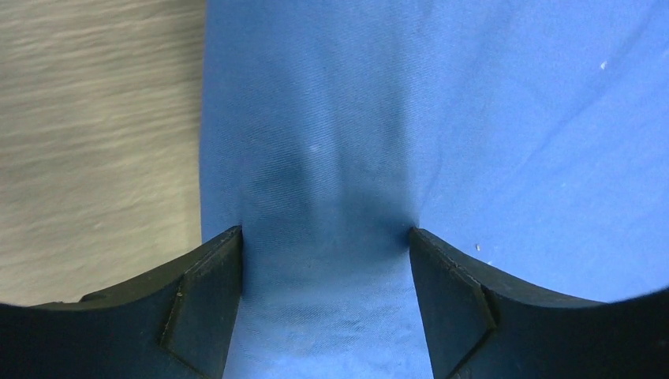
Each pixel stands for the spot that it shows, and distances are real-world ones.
Going straight from the spot at (x=502, y=364) to the spot at (x=190, y=77) covers 7 inches.
In this image, the depth of the spot at (x=618, y=228) is roughly 7 inches.
Between the spot at (x=121, y=57) and the spot at (x=618, y=228), the distance is 10 inches.
In this image, the depth of the spot at (x=190, y=77) is roughly 7 inches.
The range from the camera to the spot at (x=121, y=57) is 6 inches.
Between the spot at (x=58, y=112) and the spot at (x=213, y=44), the object deeper in the scene is the spot at (x=58, y=112).
Relative to the camera, the spot at (x=427, y=119) sits at a depth of 5 inches.
The depth of the spot at (x=502, y=364) is 3 inches.
